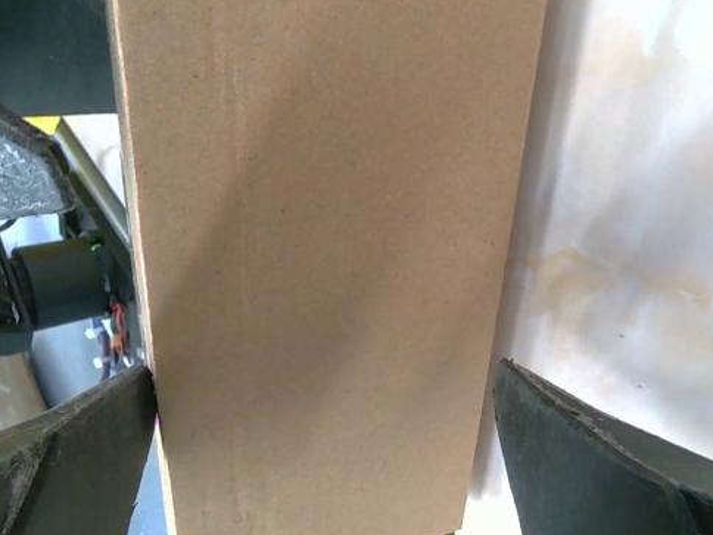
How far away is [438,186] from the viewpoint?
0.449 feet

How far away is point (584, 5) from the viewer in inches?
5.58

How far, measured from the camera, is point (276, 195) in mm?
123

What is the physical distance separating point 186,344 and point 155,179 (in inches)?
1.46

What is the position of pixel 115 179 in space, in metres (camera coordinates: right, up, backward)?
(-0.174, 0.064, -0.414)

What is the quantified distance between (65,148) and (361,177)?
1.395 ft

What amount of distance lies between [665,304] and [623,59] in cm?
5.9

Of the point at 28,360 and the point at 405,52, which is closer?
the point at 405,52

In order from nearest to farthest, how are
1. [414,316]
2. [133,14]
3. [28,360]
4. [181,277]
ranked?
[133,14]
[181,277]
[414,316]
[28,360]

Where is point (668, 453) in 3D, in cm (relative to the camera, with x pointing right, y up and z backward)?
(4.7, -2.8, -8.7)

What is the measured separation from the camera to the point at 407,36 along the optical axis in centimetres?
12.3

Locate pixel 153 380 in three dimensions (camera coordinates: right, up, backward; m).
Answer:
(-0.046, -0.026, -0.129)

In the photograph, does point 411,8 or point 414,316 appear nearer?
point 411,8

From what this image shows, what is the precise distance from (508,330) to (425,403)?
4.0cm

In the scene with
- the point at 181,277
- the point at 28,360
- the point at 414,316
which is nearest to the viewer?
the point at 181,277

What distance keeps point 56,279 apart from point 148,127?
34.0 cm

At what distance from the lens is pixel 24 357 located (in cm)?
79.1

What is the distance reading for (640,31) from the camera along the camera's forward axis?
0.438 feet

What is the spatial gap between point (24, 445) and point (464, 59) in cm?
11.4

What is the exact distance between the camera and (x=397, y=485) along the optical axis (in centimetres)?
16.2

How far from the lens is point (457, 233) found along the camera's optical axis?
143 millimetres

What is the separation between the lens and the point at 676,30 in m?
0.128

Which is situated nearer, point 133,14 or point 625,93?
point 133,14
